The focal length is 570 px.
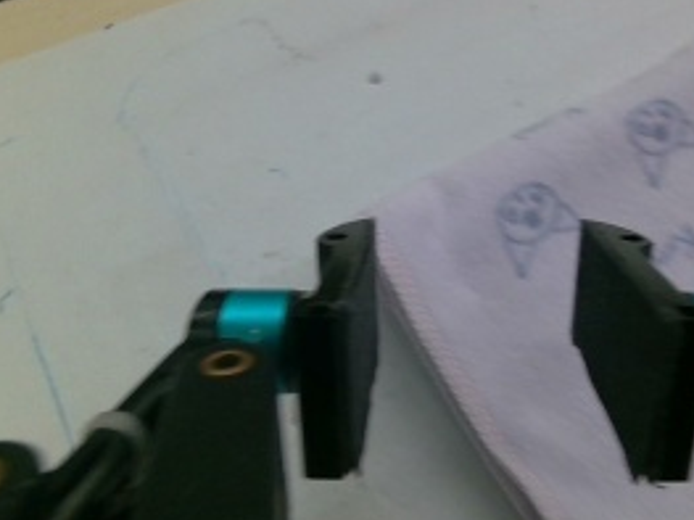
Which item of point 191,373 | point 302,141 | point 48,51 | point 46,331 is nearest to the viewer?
point 191,373

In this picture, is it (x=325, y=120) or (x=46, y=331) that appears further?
(x=325, y=120)

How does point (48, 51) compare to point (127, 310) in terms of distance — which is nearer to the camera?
point (127, 310)

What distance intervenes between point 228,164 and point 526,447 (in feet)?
0.460

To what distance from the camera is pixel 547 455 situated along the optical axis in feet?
0.494

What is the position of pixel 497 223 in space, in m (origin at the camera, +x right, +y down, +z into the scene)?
(0.051, -0.013, 0.189)

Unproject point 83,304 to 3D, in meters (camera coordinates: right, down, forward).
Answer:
(-0.081, 0.014, 0.191)

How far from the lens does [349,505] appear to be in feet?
0.495

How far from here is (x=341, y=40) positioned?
246 mm

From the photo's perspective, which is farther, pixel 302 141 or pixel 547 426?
pixel 302 141

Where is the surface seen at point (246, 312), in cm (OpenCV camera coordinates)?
(-1.3, 0.7, 8.1)

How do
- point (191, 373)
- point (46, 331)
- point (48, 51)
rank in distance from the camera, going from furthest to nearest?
1. point (48, 51)
2. point (46, 331)
3. point (191, 373)

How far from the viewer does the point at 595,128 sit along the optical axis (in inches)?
8.17

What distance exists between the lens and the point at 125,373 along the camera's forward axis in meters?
0.177

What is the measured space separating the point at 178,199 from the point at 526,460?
143 mm

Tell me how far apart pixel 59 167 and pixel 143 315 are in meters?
0.075

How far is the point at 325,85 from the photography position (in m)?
0.233

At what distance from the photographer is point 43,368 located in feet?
0.593

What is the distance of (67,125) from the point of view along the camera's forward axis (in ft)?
0.765

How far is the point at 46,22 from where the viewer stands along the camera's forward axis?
10.87 inches

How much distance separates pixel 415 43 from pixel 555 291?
0.128 metres

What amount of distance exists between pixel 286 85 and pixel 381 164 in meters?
0.058

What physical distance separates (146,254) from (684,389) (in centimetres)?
16.9
